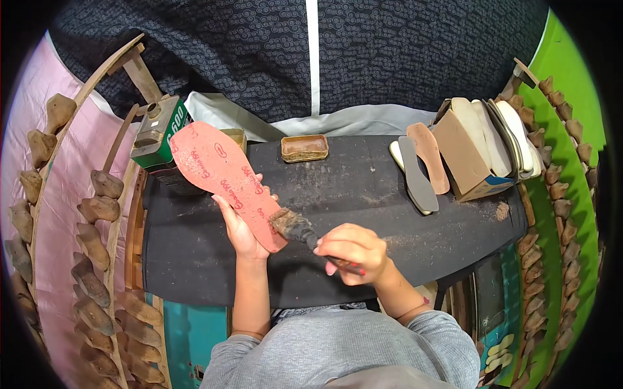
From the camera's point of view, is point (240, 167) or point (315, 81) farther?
point (315, 81)

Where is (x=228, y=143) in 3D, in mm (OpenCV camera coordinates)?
(-116, -78, 277)

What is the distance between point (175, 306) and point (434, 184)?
1.07 m

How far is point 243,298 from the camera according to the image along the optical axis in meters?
0.31

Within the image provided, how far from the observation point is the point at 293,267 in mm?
452

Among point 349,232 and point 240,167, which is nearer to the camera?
point 349,232

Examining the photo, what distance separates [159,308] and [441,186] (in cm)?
95.1

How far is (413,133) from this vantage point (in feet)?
1.89

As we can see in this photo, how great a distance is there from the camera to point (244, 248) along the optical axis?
272 millimetres

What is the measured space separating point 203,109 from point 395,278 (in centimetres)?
77.6

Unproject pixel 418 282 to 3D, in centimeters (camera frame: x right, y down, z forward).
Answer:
(29.0, 22.4, 42.0)

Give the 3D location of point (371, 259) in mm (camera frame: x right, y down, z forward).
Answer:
(73, 71, 207)

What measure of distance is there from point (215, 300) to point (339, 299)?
30.8 cm

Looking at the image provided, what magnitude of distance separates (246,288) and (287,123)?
579 mm

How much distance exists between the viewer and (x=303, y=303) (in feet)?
1.37

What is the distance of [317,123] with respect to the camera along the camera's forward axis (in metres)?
0.73

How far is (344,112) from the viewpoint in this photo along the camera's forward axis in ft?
2.39

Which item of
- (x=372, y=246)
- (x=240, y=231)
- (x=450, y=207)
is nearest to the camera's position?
(x=372, y=246)

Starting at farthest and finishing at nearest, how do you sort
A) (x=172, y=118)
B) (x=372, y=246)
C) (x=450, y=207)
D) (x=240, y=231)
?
(x=450, y=207) → (x=172, y=118) → (x=240, y=231) → (x=372, y=246)

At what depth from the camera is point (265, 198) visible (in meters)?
0.30

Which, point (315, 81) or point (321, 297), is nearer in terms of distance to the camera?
point (321, 297)

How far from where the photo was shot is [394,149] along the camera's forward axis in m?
0.56

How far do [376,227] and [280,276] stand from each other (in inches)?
10.53
